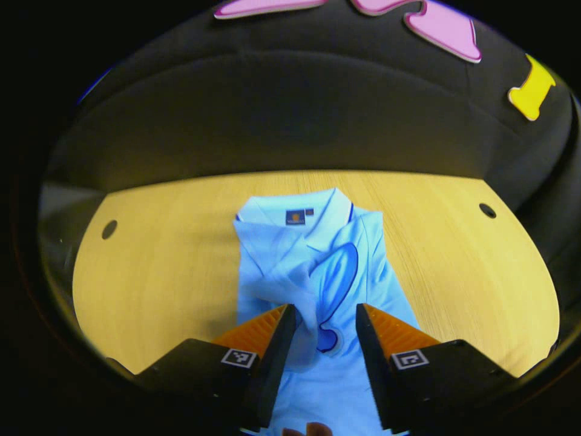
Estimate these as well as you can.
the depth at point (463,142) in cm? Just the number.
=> 22.2
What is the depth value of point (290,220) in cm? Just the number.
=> 27.7
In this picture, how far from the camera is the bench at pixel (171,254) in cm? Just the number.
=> 23.6
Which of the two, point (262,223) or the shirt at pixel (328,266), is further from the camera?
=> point (262,223)
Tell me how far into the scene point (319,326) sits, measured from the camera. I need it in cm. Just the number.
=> 15.4
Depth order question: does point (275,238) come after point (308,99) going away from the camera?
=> Yes
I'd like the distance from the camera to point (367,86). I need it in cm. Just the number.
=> 16.5
